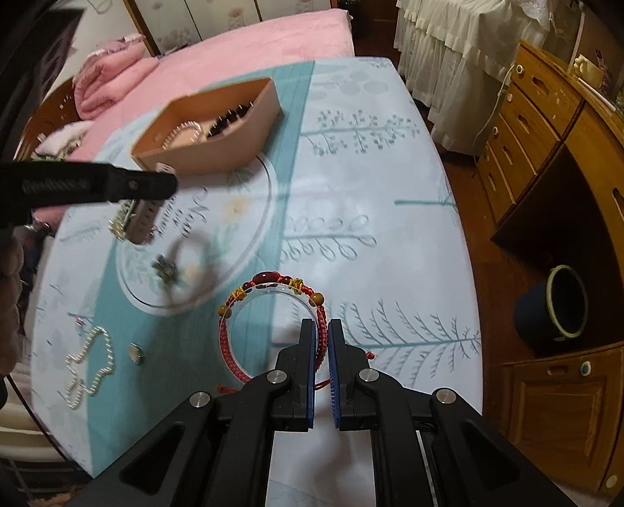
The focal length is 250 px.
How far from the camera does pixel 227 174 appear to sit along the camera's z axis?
0.24 meters

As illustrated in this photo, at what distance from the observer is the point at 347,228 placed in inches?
7.44

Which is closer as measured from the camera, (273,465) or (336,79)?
(273,465)

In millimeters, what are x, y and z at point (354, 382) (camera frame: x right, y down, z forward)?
(13, 40, 70)

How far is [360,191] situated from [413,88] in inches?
56.77

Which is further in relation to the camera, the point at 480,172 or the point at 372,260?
the point at 480,172

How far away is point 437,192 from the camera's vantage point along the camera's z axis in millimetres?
191

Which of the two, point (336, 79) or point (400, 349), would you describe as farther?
point (336, 79)

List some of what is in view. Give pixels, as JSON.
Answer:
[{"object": "red bracelet", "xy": [268, 305]}]

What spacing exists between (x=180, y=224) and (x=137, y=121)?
0.42m

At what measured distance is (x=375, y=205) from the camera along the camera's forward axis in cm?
19.4

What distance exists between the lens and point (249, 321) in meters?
0.17

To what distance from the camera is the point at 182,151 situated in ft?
0.70

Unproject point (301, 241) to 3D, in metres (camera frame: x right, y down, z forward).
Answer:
(-0.008, -0.009, 0.190)

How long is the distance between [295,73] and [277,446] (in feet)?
1.53

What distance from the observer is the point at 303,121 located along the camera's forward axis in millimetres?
259

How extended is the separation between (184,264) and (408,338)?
19.0 centimetres

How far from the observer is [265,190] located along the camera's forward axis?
22.0 cm
